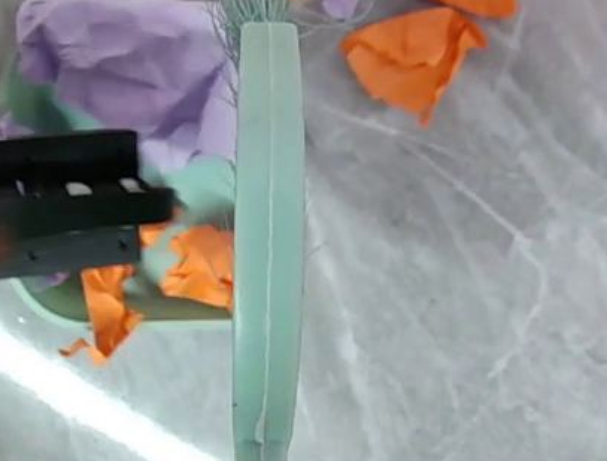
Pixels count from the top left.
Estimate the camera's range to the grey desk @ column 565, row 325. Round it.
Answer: roughly 30 cm
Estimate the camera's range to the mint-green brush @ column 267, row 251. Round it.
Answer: roughly 8 cm
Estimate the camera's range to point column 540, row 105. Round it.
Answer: roughly 29 cm
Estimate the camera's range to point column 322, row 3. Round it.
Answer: roughly 28 cm
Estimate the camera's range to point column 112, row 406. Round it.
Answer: roughly 29 cm
